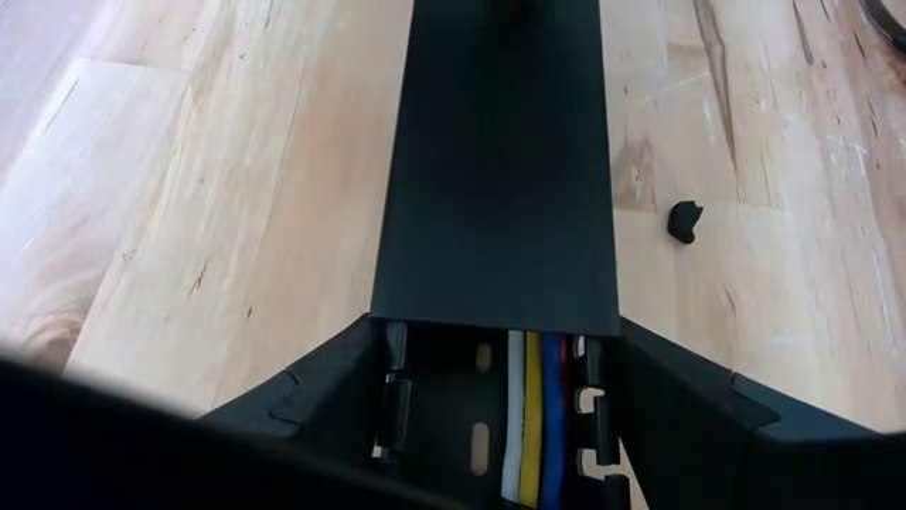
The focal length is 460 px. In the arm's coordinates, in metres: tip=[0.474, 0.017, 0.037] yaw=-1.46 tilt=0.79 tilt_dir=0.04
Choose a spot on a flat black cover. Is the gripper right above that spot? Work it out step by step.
Flat black cover: at (494, 169)
Where the gripper would land: (499, 340)
Offset right in the picture ~ -0.003 m
Offset up in the picture ~ 0.030 m
Picture right, in the arm's axes = (cos(yaw), sin(yaw)) = (cos(-1.46), sin(-1.46)) = (0.111, -0.994)
Picture up, in the arm's axes = (-sin(yaw), cos(yaw)) = (0.994, 0.111)
Move = offset right * picture right + offset up * picture up = -0.003 * (0.111, -0.994) + 0.030 * (0.994, 0.111) = (0.029, 0.006) m
Target = tip + move = (0.474, 0.017) + (0.029, 0.006) = (0.503, 0.023) m
Length of the move = sqrt(0.029**2 + 0.006**2) = 0.030 m
Lined up (within 0.02 m)? 0.030 >= 0.02, so no
